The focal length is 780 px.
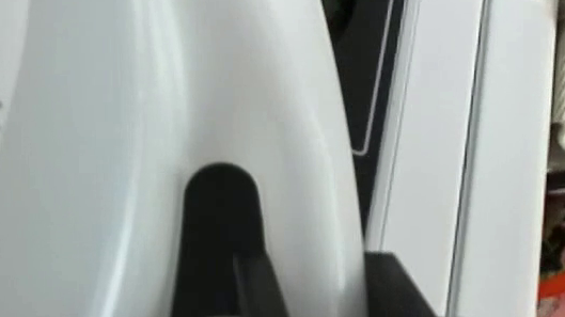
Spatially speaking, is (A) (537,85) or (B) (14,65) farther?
(A) (537,85)

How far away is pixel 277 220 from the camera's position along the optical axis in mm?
161

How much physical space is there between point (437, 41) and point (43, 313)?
0.244m

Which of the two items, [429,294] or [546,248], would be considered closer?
[429,294]

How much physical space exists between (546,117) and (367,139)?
0.278ft

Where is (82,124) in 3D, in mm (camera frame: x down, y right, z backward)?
(-6, -34, -132)

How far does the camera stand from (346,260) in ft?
0.524

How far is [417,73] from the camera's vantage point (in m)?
0.323

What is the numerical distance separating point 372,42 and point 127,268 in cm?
20.9

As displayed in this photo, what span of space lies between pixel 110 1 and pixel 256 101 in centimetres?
3.8

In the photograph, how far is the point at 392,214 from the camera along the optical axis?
0.964 ft

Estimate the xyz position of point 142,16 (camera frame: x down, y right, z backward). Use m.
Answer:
(-0.026, -0.026, -0.144)

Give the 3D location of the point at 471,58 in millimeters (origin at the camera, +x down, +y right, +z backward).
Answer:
(-40, 75, -336)

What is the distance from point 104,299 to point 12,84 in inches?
1.56

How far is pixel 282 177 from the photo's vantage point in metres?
0.162

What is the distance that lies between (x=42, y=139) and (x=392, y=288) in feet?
0.235

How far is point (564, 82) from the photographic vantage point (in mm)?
355

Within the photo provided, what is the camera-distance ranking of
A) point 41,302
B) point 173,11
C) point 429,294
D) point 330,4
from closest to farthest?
point 41,302, point 173,11, point 429,294, point 330,4

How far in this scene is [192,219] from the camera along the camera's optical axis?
155mm

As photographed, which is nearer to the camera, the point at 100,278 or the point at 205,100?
the point at 100,278

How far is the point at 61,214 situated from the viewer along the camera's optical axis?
5.00 inches

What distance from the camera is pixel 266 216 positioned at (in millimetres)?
161

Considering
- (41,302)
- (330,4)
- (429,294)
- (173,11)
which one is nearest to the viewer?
(41,302)
